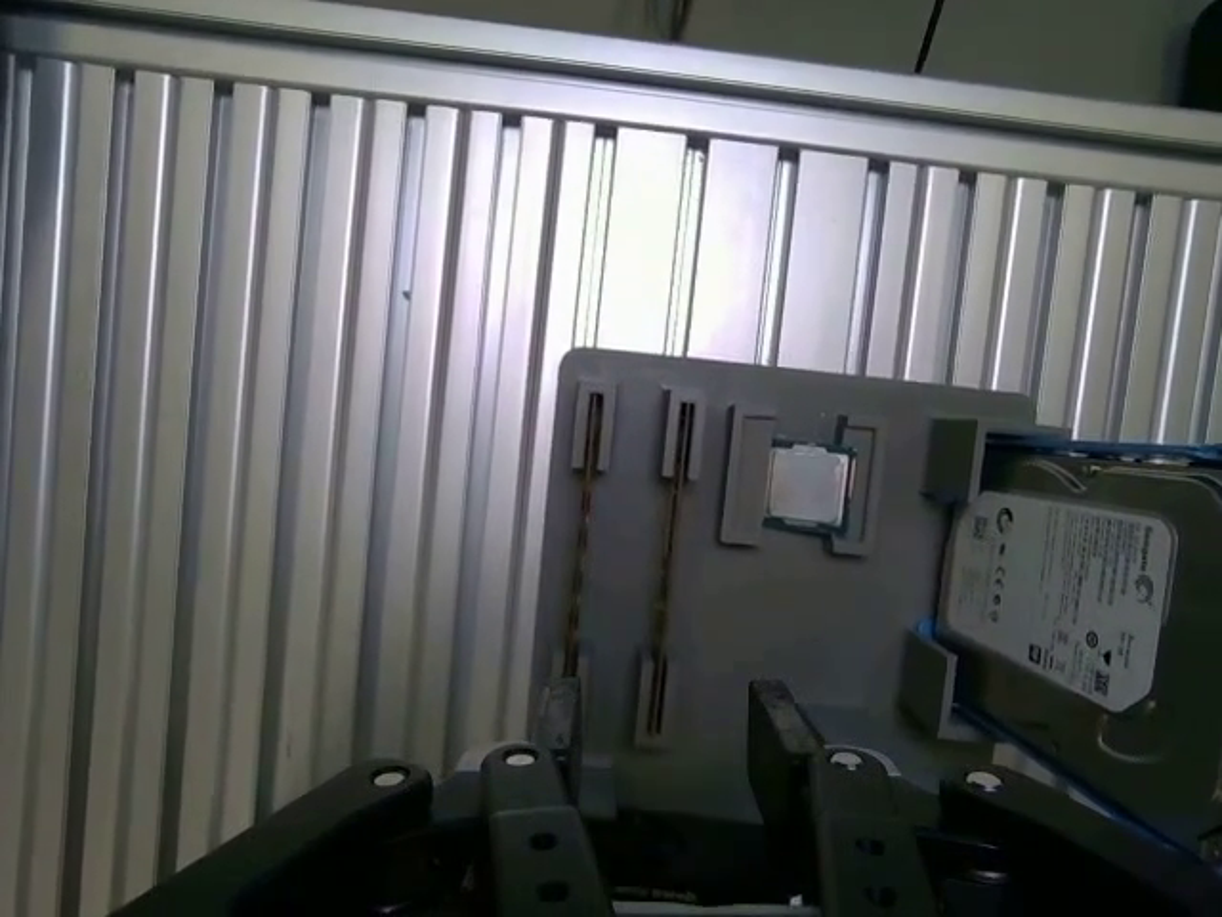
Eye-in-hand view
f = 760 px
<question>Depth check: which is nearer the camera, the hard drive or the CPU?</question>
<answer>the hard drive</answer>
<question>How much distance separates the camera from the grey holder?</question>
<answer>~12.7 inches</answer>
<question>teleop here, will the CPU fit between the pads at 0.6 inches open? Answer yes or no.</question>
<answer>no</answer>
